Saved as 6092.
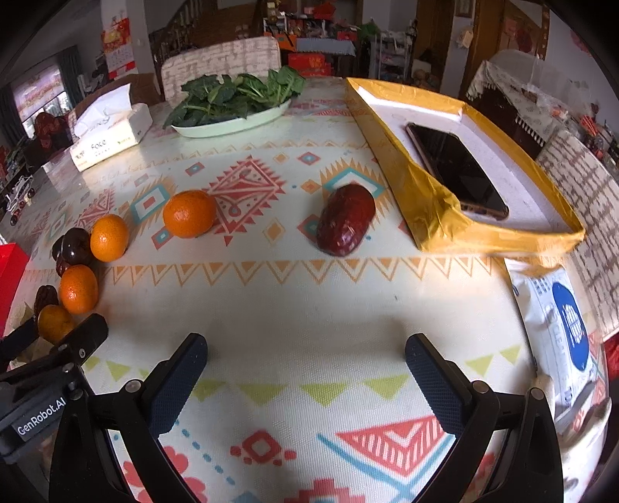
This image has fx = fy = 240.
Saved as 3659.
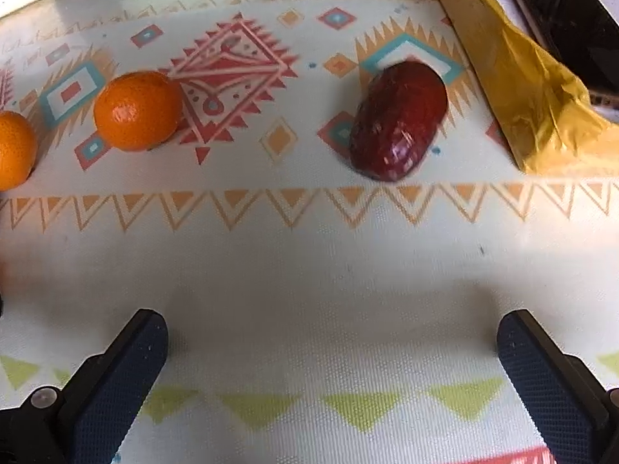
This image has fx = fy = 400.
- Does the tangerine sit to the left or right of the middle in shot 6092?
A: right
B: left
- B
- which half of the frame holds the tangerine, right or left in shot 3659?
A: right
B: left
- B
